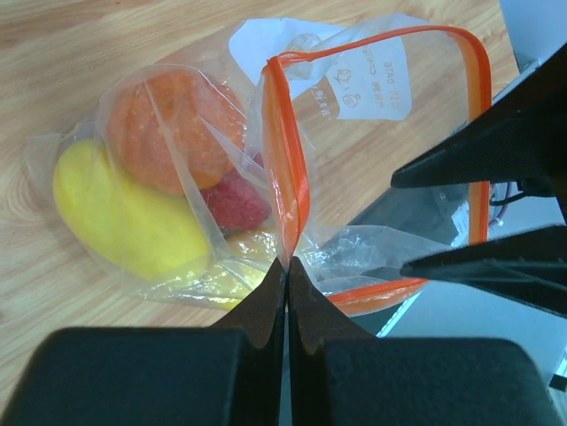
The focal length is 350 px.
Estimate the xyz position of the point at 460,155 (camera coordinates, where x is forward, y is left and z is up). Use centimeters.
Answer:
(15.6, -7.8, 2.7)

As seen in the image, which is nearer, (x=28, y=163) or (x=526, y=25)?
(x=28, y=163)

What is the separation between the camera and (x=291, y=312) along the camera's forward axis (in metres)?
0.089

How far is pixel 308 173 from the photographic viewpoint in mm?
350

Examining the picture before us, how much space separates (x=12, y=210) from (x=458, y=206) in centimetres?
48.3

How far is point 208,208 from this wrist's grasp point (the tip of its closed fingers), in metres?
0.116

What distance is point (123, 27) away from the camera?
0.846 feet

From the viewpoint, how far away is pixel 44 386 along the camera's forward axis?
0.096 feet

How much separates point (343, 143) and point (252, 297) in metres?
0.303

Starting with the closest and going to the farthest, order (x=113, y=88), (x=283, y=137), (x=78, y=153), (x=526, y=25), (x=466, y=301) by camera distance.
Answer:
(x=283, y=137), (x=78, y=153), (x=113, y=88), (x=466, y=301), (x=526, y=25)

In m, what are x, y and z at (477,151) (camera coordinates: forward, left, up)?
(0.153, -0.084, 0.029)

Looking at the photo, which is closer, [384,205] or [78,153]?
[78,153]

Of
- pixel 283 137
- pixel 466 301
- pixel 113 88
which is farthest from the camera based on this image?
pixel 466 301

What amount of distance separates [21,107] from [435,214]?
0.435 metres

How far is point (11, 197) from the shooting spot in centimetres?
22.2

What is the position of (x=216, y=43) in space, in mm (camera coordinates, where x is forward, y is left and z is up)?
(294, 63, 148)

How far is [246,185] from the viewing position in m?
0.246

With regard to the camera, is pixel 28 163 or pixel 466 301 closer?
pixel 28 163

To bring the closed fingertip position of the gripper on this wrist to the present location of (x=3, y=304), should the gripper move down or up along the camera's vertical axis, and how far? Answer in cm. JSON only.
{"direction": "down", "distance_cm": 3.7}

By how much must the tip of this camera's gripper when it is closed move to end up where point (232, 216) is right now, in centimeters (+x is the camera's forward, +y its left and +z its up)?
(10.4, 4.0, 1.9)

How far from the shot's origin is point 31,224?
0.747 feet

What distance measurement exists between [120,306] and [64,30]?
20.0cm

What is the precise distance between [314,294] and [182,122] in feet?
0.502

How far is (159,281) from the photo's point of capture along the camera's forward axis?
0.239 metres

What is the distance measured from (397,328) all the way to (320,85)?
0.953 ft

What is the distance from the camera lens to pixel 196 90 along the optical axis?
20.9 cm

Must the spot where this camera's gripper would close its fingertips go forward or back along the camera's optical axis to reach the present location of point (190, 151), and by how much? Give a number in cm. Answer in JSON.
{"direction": "forward", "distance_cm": 6.6}
